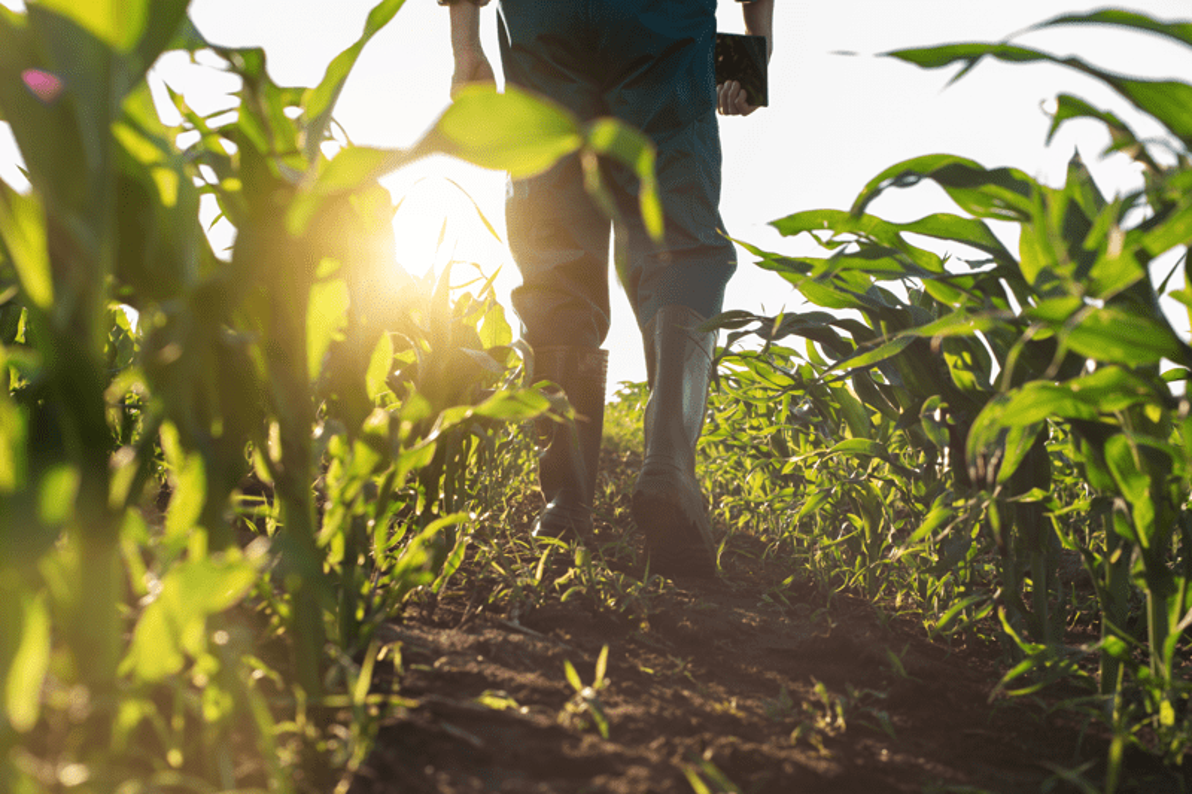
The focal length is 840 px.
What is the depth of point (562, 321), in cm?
139.1
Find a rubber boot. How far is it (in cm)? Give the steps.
Pixel: (675, 446)
Edge pixels: (675, 306), (675, 577)
Size in the image = 577 - 306 = 271 px
True size ≈ 39.0 cm
Distance = focal length * true size / size in the image = 840 * 39.0 / 271 = 120.9 cm
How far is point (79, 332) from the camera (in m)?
0.498
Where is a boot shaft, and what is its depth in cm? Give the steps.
Pixel: (677, 385)
Edge pixels: (674, 464), (680, 306)
Size in the image = sqrt((680 - 674)^2 + (464 - 306)^2) = 158 px
True size ≈ 23.4 cm
Distance = focal length * true size / size in the image = 840 * 23.4 / 158 = 124.4 cm
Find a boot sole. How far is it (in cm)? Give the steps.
Pixel: (672, 531)
Edge pixels: (641, 478), (699, 578)
Size in the image = sqrt((699 - 641)^2 + (578 - 478)^2) = 116 px
True size ≈ 15.7 cm
Distance = focal length * true size / size in the image = 840 * 15.7 / 116 = 113.7 cm
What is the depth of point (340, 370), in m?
0.658
